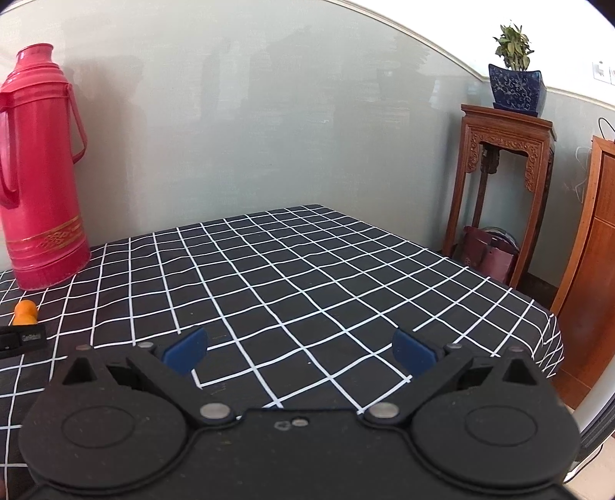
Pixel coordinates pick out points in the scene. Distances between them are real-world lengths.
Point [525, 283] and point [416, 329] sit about 993 millimeters from each other.
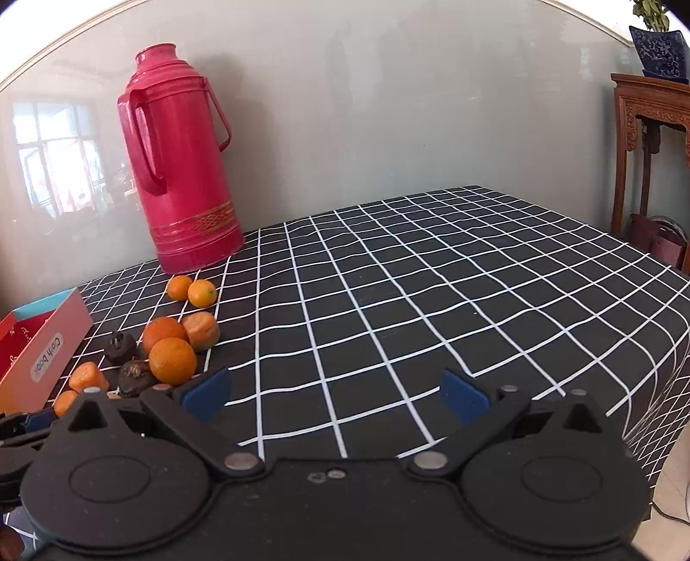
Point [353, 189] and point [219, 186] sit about 259 millimeters from each other.
